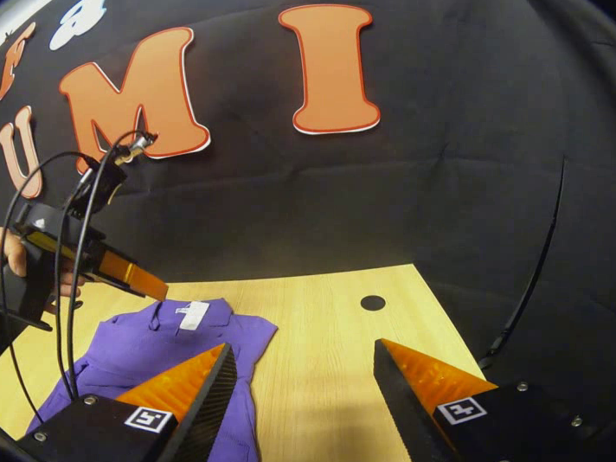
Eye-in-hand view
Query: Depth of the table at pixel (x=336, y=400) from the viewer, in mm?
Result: It's roughly 337 mm from the lens.
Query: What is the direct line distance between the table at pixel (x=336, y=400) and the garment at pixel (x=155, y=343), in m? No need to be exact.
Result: Close to 0.37 m.
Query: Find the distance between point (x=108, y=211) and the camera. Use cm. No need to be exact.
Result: Its depth is about 54 cm.
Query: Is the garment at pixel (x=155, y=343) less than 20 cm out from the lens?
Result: nope
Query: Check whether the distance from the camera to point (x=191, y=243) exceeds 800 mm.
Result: nope
